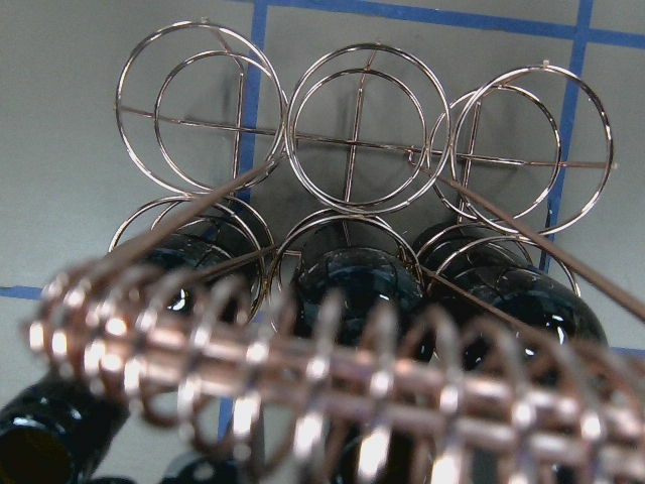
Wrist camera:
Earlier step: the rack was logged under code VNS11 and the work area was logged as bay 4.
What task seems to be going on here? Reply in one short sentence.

Dark, shiny items seem to be getting put into or taken out of a wire rack.

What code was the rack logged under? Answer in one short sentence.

The rack was logged under code VNS11.

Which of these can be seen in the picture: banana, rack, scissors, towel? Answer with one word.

Rack

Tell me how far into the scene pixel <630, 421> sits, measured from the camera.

Roughly 10.5 cm from the viewpoint.

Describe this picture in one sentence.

A copper-coloured wire rack with round holders and a coiled handle stands on a grey surface marked with blue lines, with dark, shiny objects in some of the holders.

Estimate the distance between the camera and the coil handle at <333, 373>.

Depth: 11.6 cm.

